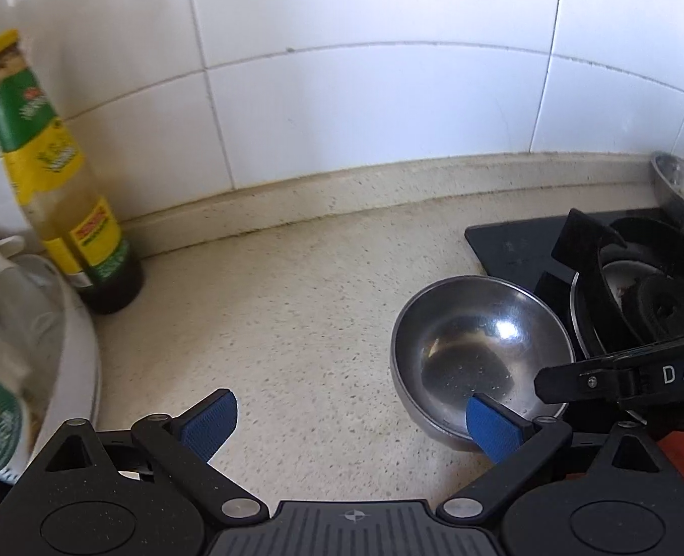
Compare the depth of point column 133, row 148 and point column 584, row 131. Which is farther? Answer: I think point column 584, row 131.
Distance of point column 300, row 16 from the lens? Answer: 23.8 centimeters or so.
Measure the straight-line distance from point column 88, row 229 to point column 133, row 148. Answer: Roughly 8.4 centimeters in a straight line.
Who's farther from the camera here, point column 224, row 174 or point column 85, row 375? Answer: Point column 224, row 174 lies farther out.
